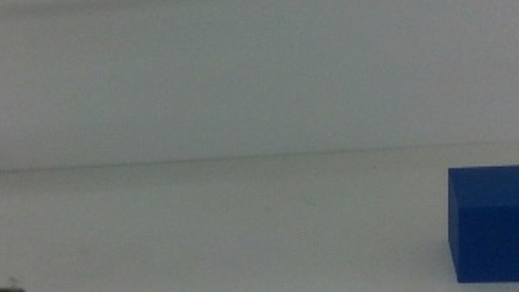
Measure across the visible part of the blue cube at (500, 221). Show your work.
True span ≈ 6.6 cm
Edges: (500, 167), (500, 280)
Span in the image = 280 - 167 = 113 px
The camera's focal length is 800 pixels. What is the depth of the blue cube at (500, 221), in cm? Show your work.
Distance from the camera = focal length · true span / span in the image = 800 · 6.6 / 113 = 46.7 cm
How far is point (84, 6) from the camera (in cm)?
63.3
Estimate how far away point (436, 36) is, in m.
0.615
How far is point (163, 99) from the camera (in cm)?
65.7
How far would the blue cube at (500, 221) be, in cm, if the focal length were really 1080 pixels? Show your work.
Distance from the camera = focal length · true span / span in the image = 1080 · 6.6 / 113 = 63.1 cm
